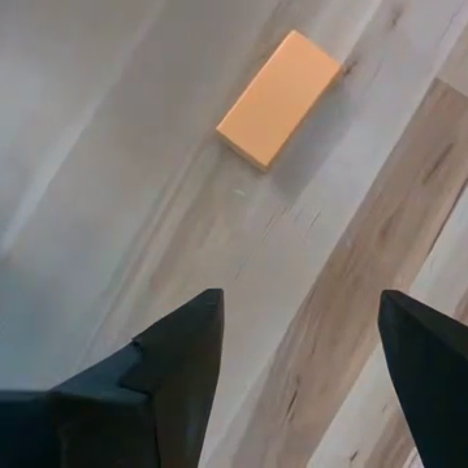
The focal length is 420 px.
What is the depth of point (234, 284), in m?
0.203
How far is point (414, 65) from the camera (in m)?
0.213
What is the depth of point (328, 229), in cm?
20.8
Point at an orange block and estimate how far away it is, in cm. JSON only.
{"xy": [263, 118], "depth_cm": 19.2}
